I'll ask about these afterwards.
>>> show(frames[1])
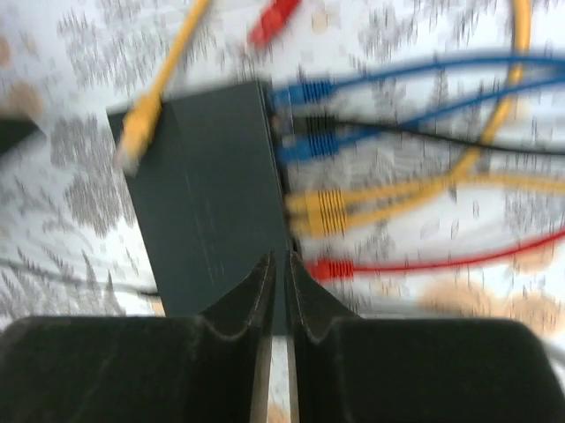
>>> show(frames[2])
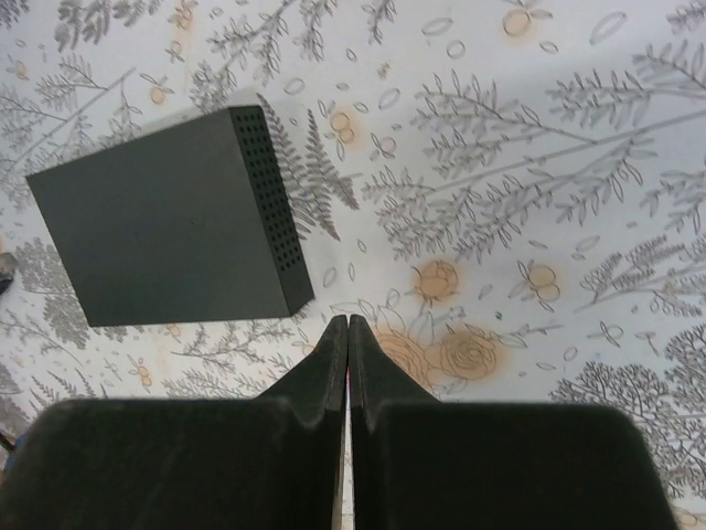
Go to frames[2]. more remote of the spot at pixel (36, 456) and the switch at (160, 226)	the switch at (160, 226)
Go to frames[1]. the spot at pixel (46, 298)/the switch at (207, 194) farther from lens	the spot at pixel (46, 298)
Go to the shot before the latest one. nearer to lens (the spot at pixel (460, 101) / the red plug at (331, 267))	the spot at pixel (460, 101)
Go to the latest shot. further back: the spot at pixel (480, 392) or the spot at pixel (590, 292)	the spot at pixel (480, 392)
